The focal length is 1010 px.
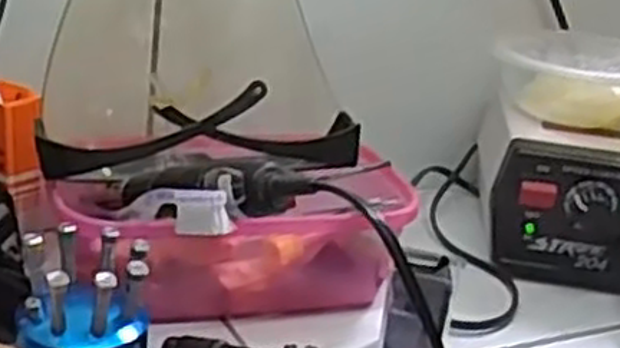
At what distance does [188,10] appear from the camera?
56.3 cm

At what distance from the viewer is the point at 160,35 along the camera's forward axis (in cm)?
57.6

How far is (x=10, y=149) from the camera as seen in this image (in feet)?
1.711

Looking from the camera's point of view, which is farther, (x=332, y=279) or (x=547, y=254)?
(x=547, y=254)

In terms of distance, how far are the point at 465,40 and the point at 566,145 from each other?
126 millimetres

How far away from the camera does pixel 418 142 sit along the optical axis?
71.1 centimetres

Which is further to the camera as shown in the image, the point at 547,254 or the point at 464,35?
the point at 464,35

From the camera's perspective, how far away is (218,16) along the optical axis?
1.837 ft

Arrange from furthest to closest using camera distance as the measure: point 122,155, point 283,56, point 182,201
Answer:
point 283,56 → point 122,155 → point 182,201

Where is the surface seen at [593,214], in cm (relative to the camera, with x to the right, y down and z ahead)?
(15.9, 2.2, 58.5)

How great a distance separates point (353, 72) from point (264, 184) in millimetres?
285

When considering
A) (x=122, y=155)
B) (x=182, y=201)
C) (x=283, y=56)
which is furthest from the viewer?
(x=283, y=56)

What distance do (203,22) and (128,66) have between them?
0.054m

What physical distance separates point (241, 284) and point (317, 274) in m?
0.043

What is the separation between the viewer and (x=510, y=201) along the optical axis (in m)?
0.594

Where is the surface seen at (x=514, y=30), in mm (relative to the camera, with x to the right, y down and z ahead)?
(138, -97, 695)

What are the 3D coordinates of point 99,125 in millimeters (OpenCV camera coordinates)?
(-111, -26, 529)

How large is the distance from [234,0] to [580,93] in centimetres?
21.5

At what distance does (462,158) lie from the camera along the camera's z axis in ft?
2.302

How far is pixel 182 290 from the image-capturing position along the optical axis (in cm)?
52.6

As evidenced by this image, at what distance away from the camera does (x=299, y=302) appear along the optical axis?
1.800 ft

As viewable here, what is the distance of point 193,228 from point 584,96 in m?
0.291

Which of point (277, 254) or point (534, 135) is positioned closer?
point (277, 254)
